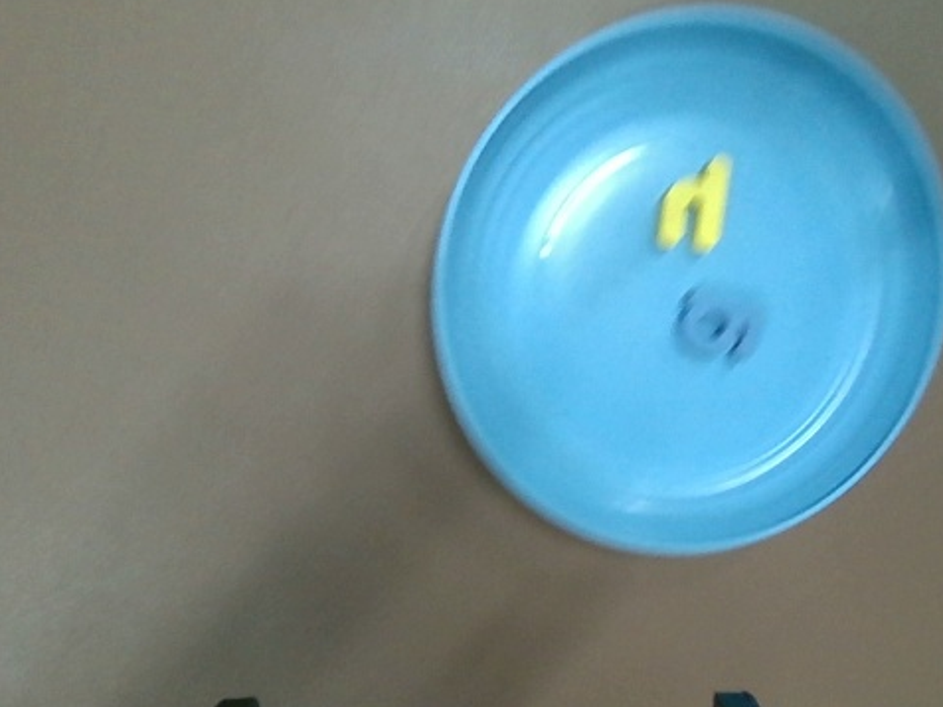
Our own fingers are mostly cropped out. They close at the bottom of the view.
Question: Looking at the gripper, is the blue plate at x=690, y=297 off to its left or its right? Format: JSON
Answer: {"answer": "right"}

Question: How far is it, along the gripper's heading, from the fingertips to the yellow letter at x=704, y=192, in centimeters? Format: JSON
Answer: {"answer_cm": 13.8}

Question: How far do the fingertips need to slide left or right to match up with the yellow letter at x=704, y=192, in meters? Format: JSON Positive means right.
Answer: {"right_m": 0.074}

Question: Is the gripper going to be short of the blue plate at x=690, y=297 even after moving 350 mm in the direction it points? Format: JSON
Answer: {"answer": false}

